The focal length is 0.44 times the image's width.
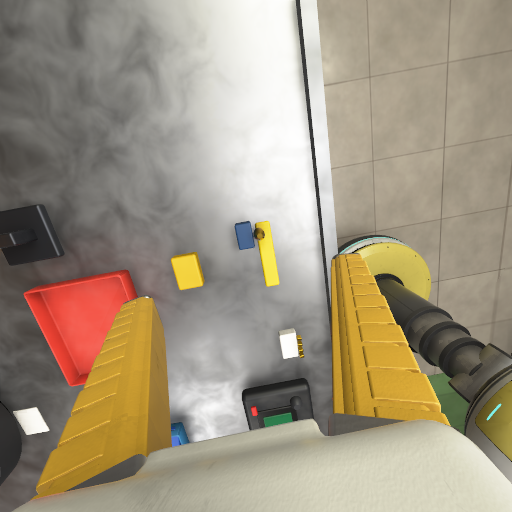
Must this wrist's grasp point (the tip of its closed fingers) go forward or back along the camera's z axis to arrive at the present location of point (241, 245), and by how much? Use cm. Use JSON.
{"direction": "forward", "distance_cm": 19.4}

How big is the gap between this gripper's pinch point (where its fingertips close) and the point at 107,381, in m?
0.096

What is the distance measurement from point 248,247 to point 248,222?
0.124 ft

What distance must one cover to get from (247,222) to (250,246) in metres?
0.037

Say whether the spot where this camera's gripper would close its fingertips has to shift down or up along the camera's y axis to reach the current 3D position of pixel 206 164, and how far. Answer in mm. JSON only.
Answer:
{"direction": "up", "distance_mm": 159}

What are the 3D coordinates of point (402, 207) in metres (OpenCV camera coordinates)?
(0.725, -0.240, 1.174)

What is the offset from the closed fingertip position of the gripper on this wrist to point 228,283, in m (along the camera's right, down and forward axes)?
(-0.039, 0.021, 0.234)

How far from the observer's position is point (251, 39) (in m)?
0.308

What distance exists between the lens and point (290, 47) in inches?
12.32

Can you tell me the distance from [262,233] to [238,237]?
0.126 ft

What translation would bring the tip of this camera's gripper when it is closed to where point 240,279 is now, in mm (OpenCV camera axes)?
(-19, 14, 233)

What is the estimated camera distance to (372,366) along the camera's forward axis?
0.217 feet

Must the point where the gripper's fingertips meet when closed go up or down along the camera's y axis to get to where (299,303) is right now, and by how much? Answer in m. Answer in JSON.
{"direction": "down", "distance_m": 0.058}

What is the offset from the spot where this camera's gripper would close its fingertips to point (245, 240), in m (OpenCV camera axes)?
(-0.009, -0.049, 0.193)

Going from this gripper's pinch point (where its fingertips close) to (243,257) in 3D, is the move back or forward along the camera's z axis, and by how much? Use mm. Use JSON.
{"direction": "forward", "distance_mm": 223}

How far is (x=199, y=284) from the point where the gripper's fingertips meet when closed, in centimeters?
22.7

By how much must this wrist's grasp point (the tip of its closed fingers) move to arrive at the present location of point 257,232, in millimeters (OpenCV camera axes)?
(10, -60, 178)

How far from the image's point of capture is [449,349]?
611 mm

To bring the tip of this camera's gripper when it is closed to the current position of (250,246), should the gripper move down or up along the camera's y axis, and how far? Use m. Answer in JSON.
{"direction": "up", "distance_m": 0.040}

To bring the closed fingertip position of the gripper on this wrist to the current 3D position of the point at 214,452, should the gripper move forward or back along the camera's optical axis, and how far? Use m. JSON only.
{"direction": "back", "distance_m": 0.119}
